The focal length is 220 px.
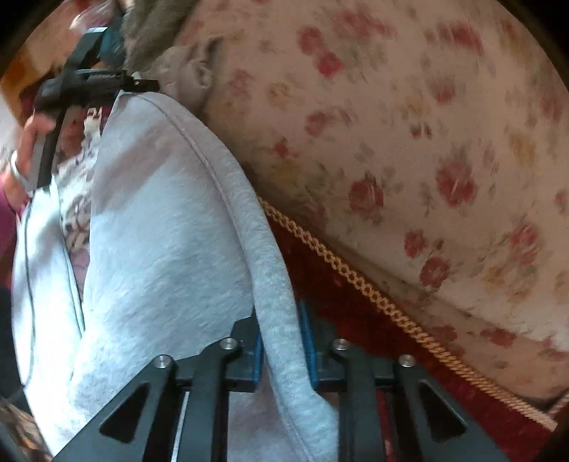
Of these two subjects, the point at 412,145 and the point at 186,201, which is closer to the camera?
the point at 412,145

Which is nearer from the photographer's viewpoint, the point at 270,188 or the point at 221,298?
the point at 221,298

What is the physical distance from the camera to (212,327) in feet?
0.395

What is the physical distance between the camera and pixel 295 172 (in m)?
0.160

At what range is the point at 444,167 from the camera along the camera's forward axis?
94mm

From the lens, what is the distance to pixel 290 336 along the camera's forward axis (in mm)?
82

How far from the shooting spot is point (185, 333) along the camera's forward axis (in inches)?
4.59

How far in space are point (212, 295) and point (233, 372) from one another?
6.8cm

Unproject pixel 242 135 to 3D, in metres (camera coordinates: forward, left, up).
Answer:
(0.180, 0.036, 0.099)

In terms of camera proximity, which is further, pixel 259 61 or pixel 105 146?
pixel 105 146

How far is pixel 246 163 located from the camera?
18.9cm

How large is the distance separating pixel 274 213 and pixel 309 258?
0.051m

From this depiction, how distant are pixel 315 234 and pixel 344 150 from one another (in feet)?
0.233

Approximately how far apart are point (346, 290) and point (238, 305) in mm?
86

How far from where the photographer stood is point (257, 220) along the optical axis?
0.114 m

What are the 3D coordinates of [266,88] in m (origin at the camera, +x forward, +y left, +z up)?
(0.147, 0.013, 0.128)

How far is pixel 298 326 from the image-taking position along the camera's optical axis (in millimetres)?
88

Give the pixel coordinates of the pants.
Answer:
(160, 220)
